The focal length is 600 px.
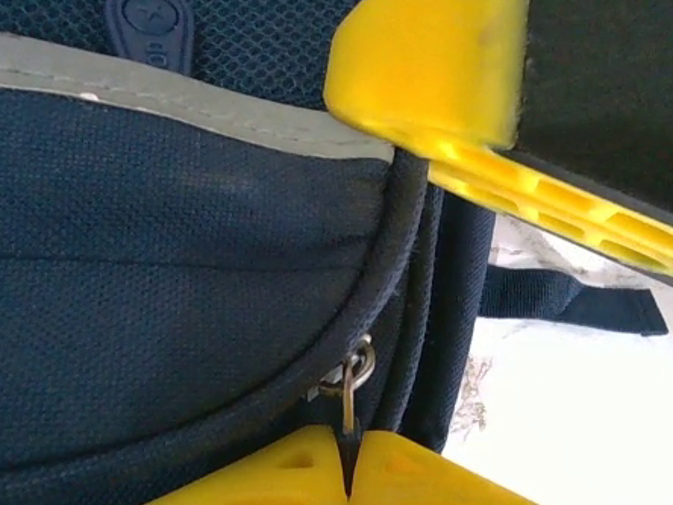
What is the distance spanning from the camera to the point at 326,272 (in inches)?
3.65

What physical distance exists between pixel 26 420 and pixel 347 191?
0.055 meters

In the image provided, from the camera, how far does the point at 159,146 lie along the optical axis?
83 mm

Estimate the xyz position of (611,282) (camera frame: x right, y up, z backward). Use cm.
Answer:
(13.3, -1.5, -28.4)

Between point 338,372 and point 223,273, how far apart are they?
24 mm

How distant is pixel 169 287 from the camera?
0.278ft

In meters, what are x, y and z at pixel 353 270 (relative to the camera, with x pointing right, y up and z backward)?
(0.003, -0.003, -0.094)

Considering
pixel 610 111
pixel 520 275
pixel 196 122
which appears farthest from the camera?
pixel 520 275

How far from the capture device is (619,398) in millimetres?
274

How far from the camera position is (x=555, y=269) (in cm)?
27.0

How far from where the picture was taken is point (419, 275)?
0.109 meters

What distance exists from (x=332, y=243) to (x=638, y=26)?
0.049 meters

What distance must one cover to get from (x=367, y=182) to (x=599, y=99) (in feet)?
0.125

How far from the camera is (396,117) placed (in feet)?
0.267

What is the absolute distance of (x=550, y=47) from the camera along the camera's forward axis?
0.220ft

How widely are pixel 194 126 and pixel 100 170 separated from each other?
0.014m

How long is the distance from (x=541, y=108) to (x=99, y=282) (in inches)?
2.41

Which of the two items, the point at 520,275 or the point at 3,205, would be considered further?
the point at 520,275

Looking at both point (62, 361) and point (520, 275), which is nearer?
point (62, 361)

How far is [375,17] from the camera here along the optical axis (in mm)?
87

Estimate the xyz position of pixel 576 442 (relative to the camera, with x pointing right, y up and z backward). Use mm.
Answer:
(108, -85, -260)

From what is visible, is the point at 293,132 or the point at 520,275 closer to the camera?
the point at 293,132

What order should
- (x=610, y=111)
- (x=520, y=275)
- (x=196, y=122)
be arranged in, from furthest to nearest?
(x=520, y=275) > (x=196, y=122) > (x=610, y=111)
